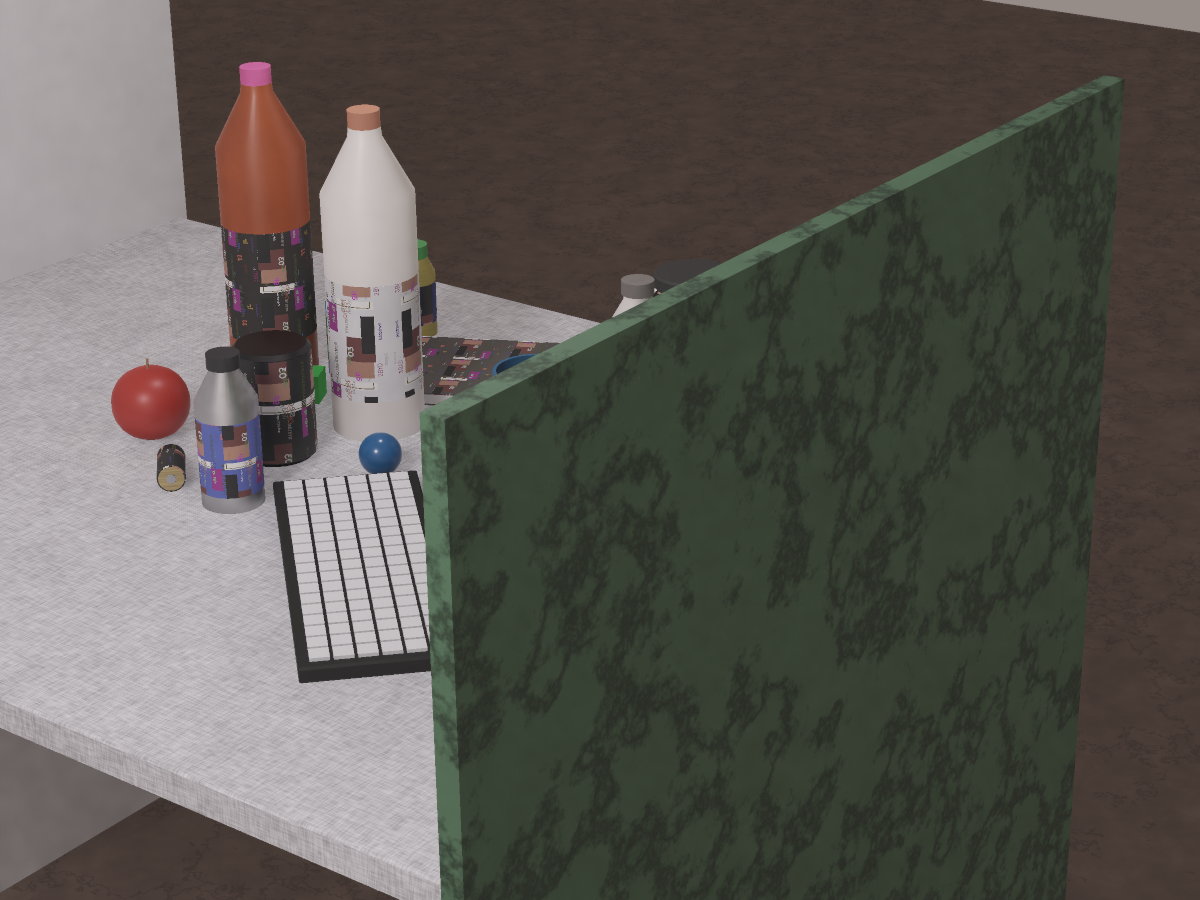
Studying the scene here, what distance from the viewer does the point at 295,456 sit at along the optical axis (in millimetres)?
2339

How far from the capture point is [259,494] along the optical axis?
7.409 feet

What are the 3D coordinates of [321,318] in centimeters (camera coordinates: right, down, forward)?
(-29.6, -14.0, 269.6)

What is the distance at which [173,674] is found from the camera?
1979 millimetres

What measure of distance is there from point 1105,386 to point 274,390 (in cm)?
244.2

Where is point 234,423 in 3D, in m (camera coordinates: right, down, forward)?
(-0.319, -0.023, 2.216)

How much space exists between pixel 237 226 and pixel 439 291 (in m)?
0.346

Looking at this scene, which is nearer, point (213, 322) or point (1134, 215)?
point (213, 322)

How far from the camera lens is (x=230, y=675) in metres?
1.976

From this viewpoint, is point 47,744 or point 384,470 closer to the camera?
point 47,744

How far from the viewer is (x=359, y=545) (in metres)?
2.154

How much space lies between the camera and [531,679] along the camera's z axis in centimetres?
168.7

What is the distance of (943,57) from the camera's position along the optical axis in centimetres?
647.5

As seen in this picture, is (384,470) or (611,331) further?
(384,470)

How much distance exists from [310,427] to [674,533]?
2.111 ft

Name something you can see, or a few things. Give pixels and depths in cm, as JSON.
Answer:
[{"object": "bottle", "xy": [372, 286], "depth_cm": 232.9}, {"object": "keyboard", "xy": [355, 574], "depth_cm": 209.7}]

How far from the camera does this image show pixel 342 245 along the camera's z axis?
2319 mm

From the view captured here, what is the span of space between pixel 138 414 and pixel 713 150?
352.5cm
